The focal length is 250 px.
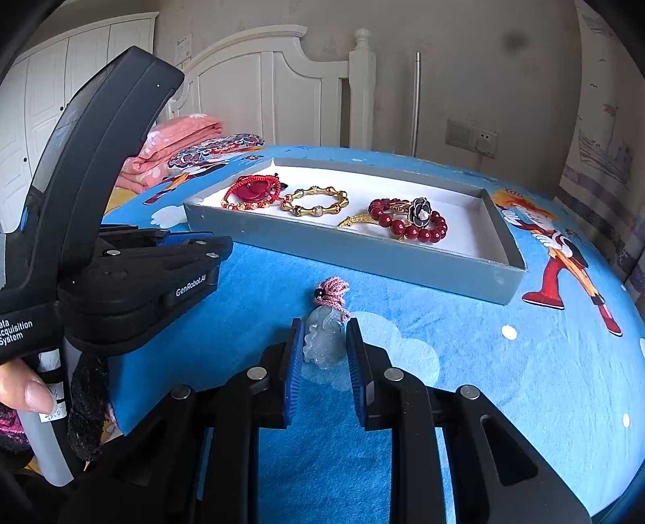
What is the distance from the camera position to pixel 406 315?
0.475 feet

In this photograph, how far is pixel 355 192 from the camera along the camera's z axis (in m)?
0.289

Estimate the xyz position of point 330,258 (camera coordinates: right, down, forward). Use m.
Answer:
(0.005, -0.006, 0.181)

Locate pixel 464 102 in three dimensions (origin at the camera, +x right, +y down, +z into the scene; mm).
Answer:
(453, -531, 580)

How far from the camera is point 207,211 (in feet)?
0.657

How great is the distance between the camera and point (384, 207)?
0.221 metres

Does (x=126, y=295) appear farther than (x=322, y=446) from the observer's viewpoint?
No

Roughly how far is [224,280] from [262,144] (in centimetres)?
83.4

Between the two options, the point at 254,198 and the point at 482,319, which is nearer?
the point at 482,319

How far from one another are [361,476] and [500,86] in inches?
36.91

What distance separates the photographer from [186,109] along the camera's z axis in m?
1.226

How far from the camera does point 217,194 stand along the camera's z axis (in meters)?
0.253

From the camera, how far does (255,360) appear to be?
12.1 cm

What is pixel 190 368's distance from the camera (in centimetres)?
11.3

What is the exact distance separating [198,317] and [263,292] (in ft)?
0.156

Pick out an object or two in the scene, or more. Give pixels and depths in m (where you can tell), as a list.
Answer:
- pink knotted cord (332, 292)
- pale jade pendant (322, 340): 0.121 m

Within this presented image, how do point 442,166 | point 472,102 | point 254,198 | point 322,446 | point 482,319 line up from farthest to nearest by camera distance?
point 472,102 → point 442,166 → point 254,198 → point 482,319 → point 322,446

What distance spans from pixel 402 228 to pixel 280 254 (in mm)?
99
